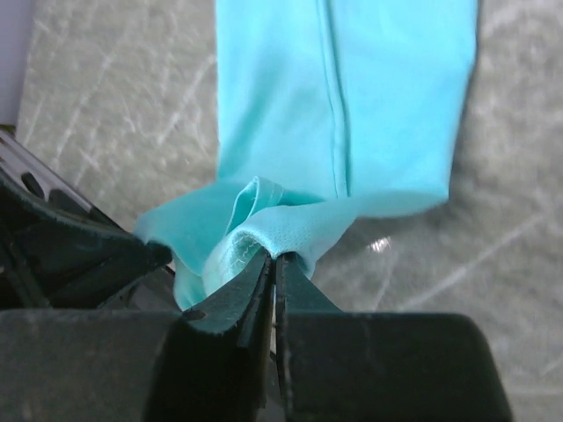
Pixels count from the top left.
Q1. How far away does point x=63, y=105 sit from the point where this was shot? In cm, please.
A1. Its depth is about 46.2 centimetres.

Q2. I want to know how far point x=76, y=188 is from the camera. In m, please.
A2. Roughly 0.461 metres.

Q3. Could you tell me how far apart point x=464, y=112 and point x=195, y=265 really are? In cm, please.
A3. The distance is about 20.4 centimetres.

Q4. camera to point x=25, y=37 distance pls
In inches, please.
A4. 20.2 inches, roughly.

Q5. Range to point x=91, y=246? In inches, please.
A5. It's 8.1 inches away.

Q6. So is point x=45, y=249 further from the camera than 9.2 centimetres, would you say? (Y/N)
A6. Y

